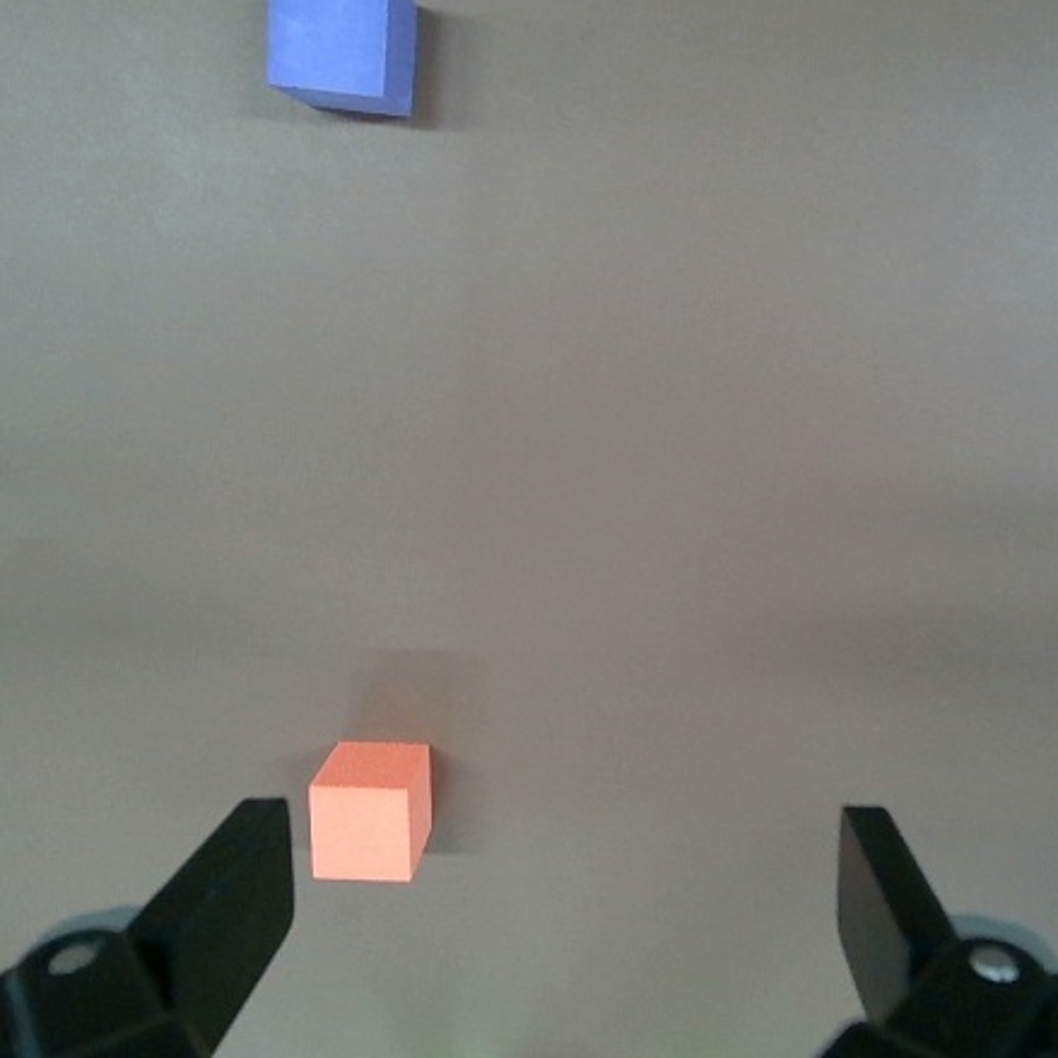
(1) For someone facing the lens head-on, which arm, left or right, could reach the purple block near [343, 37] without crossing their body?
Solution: Right
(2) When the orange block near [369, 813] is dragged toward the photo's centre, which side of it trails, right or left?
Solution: Left
